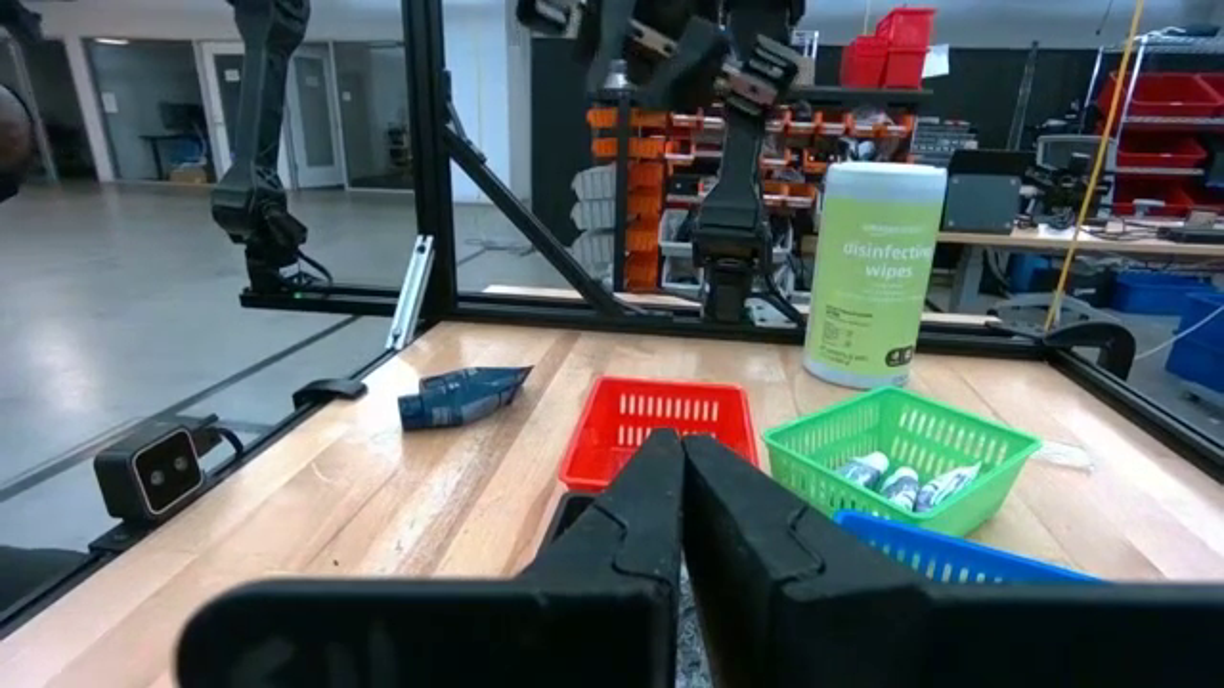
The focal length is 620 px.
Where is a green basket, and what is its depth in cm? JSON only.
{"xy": [932, 438], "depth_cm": 46.3}
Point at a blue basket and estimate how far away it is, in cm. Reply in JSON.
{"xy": [953, 560], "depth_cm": 29.6}
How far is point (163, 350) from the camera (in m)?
3.055
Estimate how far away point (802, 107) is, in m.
2.297
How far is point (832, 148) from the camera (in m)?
2.283
